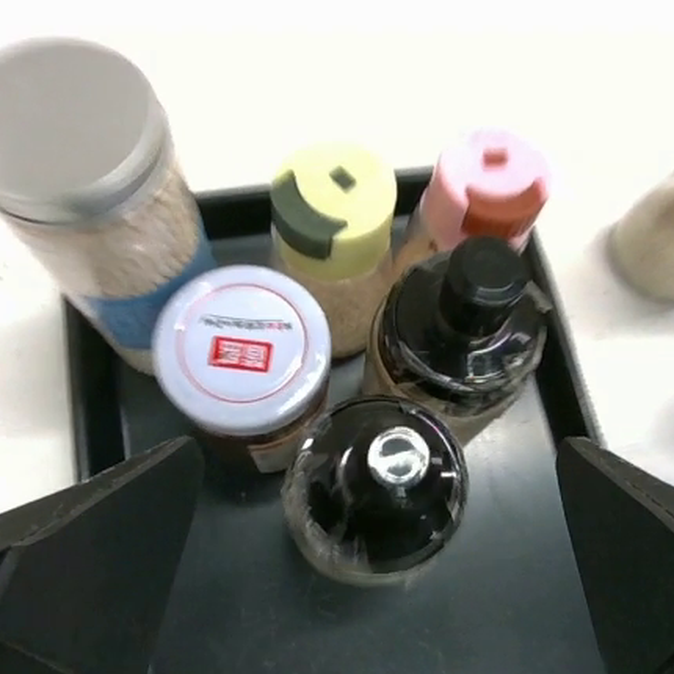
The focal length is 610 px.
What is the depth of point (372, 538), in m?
0.18
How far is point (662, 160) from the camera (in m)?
0.39
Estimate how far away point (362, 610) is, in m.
0.28
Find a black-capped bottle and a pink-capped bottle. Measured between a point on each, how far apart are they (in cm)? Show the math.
Black-capped bottle: pixel (458, 336), depth ≈ 20.1 cm
Pink-capped bottle: pixel (489, 187), depth ≈ 23.3 cm
Gap in the image plane ≈ 6.2 cm
Depth gap = 23.3 - 20.1 = 3.2 cm
Straight-line distance = √(gap in the image plane² + depth gap²) = √(6.2² + 3.2²) = 7.0 cm
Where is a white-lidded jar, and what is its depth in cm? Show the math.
Location: (242, 337)
Edge pixels: (201, 428), (293, 279)
Apparent size = √((293 - 201)² + (428 - 279)²) = 175 px
Physical size ≈ 6.3 cm
Distance = focal length · physical size / apparent size = 610 · 6.3 / 175 = 22.0 cm
